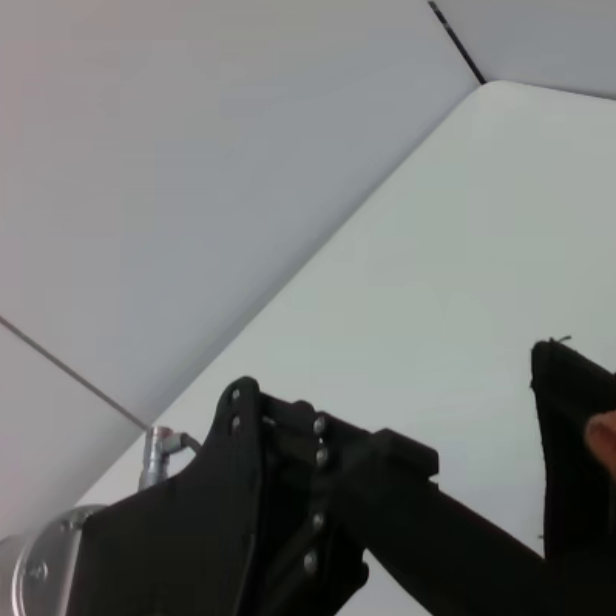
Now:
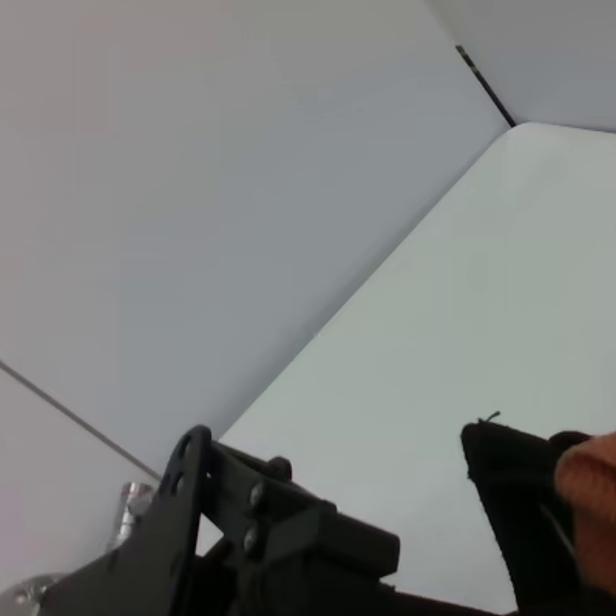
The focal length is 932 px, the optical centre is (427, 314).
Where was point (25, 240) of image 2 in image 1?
[4, 186]
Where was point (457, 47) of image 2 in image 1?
[430, 2]
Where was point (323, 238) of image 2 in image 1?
[297, 190]
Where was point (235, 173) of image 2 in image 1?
[211, 125]
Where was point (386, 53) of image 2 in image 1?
[361, 8]
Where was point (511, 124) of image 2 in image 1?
[482, 81]
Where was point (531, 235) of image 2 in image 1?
[500, 191]
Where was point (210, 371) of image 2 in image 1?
[186, 318]
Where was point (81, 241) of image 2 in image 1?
[59, 189]
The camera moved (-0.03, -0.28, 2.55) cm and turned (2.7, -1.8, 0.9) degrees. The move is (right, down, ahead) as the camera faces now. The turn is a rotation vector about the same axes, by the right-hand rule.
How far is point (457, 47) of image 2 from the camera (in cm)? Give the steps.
In image 1: (430, 2)
Lens distortion: small
Corrected for the turn = (430, 2) rotated by (-2.7, 1.8, -0.9) degrees = (455, 50)
Parallax in y = 50 - 47 = 3 px, too small to triangulate
Depth ~ 75.5 cm
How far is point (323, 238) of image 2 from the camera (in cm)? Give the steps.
In image 1: (297, 190)
Lens distortion: small
Corrected for the turn = (297, 190) rotated by (-2.7, 1.8, -0.9) degrees = (326, 237)
Parallax in x = 326 - 323 = 3 px, too small to triangulate
Depth ~ 73.7 cm
